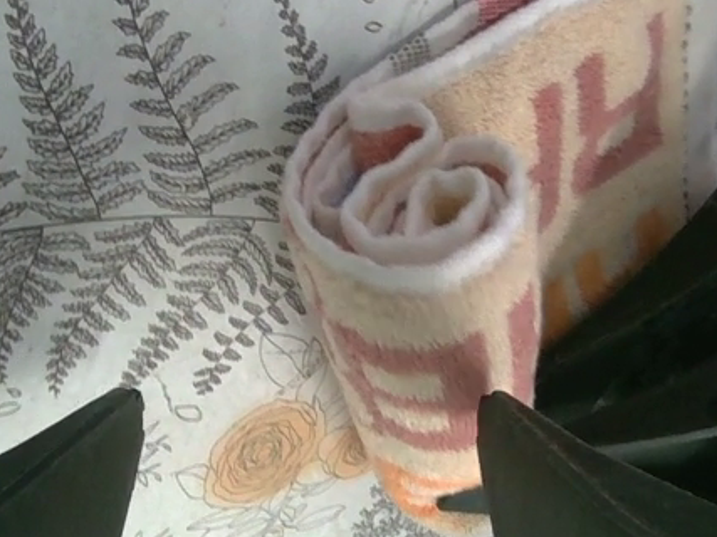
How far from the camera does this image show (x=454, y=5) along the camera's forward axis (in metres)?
0.17

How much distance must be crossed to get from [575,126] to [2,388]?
0.15 m

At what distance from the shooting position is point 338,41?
0.15 meters

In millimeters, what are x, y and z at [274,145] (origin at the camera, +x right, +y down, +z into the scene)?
(-18, -27, 158)

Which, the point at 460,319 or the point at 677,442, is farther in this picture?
the point at 677,442

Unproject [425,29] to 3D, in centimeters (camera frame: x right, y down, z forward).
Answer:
(1.5, -5.4, 16.8)

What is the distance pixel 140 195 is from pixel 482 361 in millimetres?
81

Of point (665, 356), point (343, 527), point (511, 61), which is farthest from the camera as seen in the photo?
point (343, 527)

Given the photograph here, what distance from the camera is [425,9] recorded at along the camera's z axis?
0.17 m

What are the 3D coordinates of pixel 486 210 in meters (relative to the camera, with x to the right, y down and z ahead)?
(0.025, -0.011, 0.146)

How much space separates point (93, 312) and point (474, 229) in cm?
8.1

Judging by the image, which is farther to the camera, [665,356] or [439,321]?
[665,356]

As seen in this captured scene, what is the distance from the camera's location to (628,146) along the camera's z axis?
208 millimetres

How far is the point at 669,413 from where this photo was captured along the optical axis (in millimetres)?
189

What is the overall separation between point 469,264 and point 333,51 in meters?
0.05

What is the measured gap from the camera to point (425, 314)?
14.8 centimetres

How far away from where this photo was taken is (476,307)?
149mm

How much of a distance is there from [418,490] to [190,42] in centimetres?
13.0

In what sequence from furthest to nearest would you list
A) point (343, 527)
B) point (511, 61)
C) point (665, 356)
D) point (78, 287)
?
point (343, 527) > point (665, 356) > point (511, 61) > point (78, 287)

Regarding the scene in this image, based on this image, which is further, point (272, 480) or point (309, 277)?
point (272, 480)

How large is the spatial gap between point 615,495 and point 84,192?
0.11 metres

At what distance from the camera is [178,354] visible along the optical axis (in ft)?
0.56

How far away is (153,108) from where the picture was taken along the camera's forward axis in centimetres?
13.7
